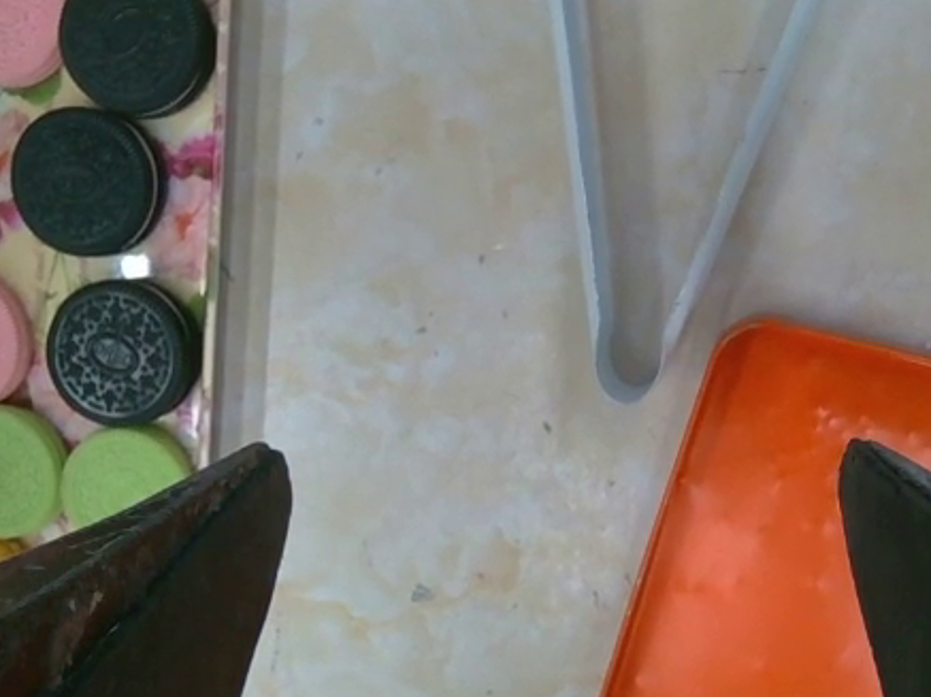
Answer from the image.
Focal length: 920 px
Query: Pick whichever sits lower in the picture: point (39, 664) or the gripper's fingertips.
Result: point (39, 664)
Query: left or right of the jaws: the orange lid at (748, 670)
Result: right
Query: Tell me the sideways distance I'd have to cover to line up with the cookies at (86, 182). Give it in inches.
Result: 5.9 inches left
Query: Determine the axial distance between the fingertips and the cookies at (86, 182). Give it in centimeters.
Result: 13.5 centimeters
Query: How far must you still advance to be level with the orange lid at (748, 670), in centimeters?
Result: 2.1 centimeters
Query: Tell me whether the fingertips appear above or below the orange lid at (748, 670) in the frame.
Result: above
